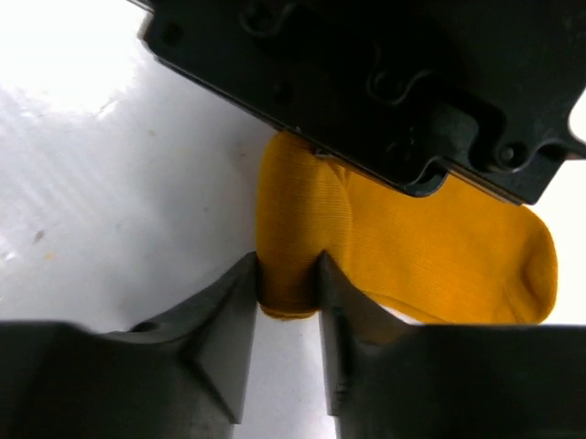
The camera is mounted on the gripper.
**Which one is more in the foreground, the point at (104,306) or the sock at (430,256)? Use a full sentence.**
In this photo, of the point at (104,306) and the sock at (430,256), the one closer to the camera is the point at (104,306).

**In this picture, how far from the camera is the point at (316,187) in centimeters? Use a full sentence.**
The estimated depth of the point at (316,187) from the camera is 12.7 centimetres.

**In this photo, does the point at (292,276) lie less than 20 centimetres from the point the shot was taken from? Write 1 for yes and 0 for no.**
1

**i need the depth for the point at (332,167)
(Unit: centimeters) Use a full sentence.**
The point at (332,167) lies at roughly 13.4 centimetres from the camera.

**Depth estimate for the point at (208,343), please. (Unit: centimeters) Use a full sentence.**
Relative to the camera, the point at (208,343) sits at a depth of 6.8 centimetres.

